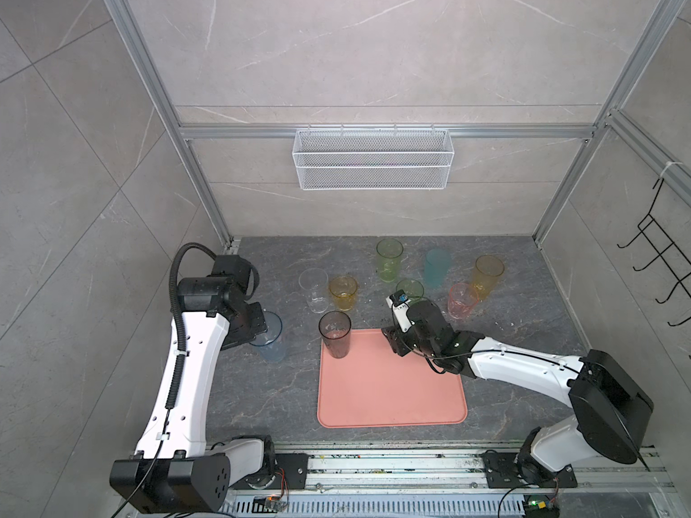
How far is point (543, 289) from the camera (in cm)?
109.2
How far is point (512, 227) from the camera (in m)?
1.25
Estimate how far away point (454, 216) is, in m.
1.21
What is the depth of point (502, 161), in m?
1.04
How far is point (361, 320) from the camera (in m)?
1.01
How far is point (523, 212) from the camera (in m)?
1.20
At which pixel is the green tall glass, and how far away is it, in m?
(389, 254), 1.000 m
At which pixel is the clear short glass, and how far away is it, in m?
(313, 281), 1.107 m
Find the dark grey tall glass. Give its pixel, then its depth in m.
(332, 323), 0.841 m
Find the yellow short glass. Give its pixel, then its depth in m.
(343, 292), 1.079 m
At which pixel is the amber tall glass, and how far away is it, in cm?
(486, 273), 95.2 cm
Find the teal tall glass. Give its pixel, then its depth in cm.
(440, 259), 102.1 cm
